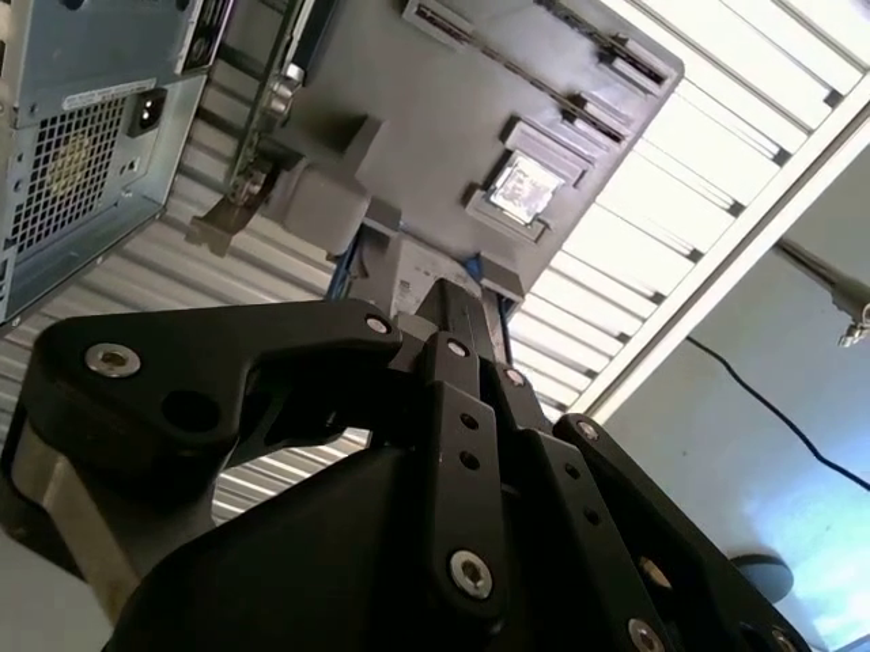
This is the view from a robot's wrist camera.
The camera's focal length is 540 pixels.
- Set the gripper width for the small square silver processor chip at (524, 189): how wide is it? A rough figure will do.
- about 4 centimetres
